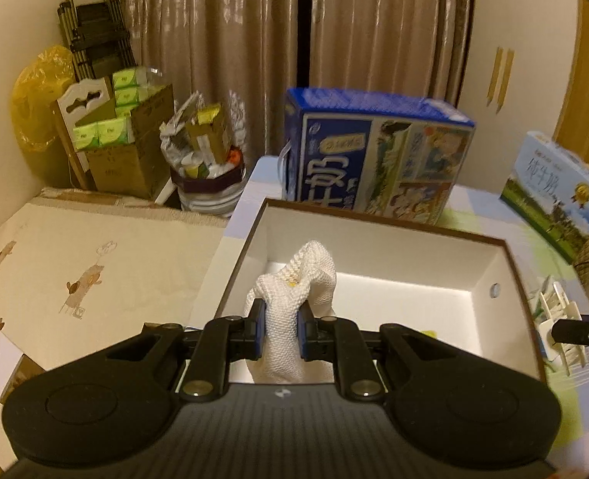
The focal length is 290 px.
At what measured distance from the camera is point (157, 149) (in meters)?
1.018

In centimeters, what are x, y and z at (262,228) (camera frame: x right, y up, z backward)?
(-4.0, 1.4, -35.6)

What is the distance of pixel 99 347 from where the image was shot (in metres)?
0.546

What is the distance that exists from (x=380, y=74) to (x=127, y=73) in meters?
1.186

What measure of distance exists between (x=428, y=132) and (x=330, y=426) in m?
0.394

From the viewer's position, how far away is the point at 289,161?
38.9 cm

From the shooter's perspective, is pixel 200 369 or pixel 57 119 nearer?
pixel 200 369

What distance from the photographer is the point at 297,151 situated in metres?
0.339

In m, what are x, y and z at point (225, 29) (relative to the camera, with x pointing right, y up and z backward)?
(-0.340, 1.071, -1.151)

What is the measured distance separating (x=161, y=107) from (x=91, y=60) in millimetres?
647

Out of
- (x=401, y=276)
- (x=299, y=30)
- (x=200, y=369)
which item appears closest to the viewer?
(x=200, y=369)

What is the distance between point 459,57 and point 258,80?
1.040 metres

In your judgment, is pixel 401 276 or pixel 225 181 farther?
pixel 225 181

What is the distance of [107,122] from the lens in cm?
76.5

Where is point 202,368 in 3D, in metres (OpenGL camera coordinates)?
(-0.024, -0.034, -0.067)

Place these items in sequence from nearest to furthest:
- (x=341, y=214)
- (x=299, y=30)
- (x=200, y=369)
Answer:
(x=200, y=369) < (x=341, y=214) < (x=299, y=30)

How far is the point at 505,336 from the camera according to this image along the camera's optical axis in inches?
10.90

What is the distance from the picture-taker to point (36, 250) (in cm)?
74.9

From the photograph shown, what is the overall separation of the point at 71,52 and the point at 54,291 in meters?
1.085

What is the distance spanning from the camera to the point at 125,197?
980mm

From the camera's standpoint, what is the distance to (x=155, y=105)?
0.942m

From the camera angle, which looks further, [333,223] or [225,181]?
[225,181]

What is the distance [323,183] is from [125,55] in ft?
5.566
